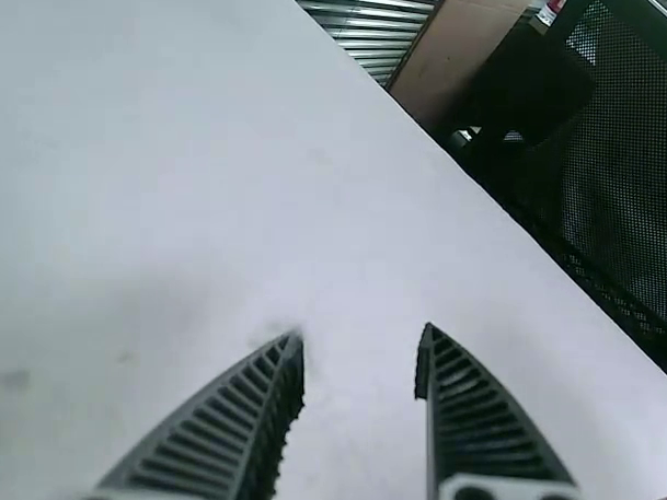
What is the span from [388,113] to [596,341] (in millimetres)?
257

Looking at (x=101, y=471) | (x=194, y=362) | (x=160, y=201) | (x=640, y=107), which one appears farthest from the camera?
(x=640, y=107)

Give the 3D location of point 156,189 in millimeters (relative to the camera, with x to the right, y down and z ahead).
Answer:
(-94, -32, 262)

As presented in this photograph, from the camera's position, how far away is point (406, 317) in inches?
11.69

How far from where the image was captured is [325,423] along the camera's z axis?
0.746ft

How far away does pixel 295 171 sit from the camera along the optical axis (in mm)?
331

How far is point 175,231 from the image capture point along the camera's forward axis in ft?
0.827

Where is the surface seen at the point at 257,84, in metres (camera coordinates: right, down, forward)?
(-0.057, -0.125, 0.373)

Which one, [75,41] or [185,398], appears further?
[75,41]

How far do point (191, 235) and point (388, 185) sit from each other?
174 millimetres

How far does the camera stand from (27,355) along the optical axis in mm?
184

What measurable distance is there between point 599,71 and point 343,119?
36.0cm

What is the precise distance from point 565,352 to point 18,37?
403 millimetres

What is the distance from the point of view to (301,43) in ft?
1.474

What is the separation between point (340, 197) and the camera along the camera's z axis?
1.108 feet

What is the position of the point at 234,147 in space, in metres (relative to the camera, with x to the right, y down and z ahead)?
(-0.063, -0.066, 0.315)

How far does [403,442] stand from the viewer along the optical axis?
0.242 meters

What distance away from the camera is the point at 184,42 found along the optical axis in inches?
14.14

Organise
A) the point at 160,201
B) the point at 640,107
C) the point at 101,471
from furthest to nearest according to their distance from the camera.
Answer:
the point at 640,107
the point at 160,201
the point at 101,471

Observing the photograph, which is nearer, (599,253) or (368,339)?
(368,339)

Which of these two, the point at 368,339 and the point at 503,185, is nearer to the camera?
the point at 368,339

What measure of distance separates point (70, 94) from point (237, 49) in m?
0.153

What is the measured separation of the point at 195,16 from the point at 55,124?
18.0 cm
